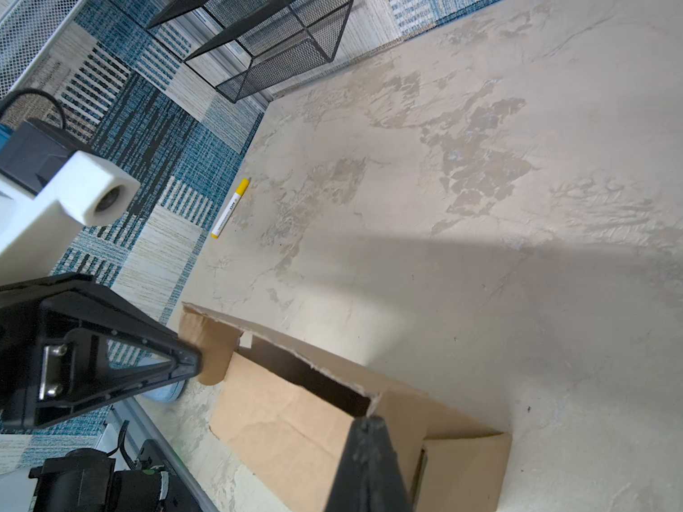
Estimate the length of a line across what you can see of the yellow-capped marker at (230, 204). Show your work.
True span ≈ 14.1 cm
Edge pixels: (212, 236), (246, 178)
Span in the image = √((246 - 212)² + (236 - 178)²) = 67 px
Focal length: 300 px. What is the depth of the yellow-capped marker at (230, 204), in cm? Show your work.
Depth = focal length × true span / span in the image = 300 × 14.1 / 67 = 63.1 cm
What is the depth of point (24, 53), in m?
0.490
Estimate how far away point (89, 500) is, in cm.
35.6
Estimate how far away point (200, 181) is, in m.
0.746
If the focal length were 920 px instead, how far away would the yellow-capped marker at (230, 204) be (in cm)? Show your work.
Depth = focal length × true span / span in the image = 920 × 14.1 / 67 = 193.6 cm
